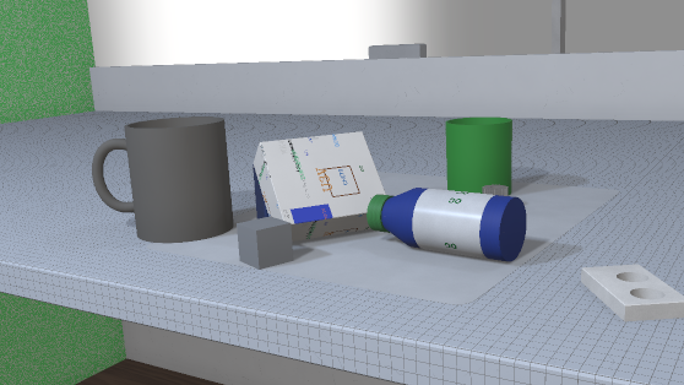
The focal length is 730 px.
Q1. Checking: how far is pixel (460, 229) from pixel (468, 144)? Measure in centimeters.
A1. 20.7 cm.

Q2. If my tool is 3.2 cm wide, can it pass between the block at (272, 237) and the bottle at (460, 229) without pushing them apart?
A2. Yes.

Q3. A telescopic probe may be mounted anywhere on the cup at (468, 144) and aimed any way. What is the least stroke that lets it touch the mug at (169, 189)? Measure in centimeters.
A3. 22.2 cm.

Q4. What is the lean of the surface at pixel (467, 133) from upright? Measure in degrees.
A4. 0°.

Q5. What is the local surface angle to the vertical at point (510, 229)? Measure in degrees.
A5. 0°.

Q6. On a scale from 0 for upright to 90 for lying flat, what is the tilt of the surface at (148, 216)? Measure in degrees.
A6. 0°.

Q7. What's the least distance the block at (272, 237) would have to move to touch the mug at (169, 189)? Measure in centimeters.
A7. 7.9 cm.

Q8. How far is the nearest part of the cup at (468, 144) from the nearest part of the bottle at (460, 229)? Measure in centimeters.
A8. 14.3 cm.

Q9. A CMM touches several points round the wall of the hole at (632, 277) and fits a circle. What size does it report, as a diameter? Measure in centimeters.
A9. 1.9 cm.

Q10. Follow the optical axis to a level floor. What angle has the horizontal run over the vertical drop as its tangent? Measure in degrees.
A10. 78°.

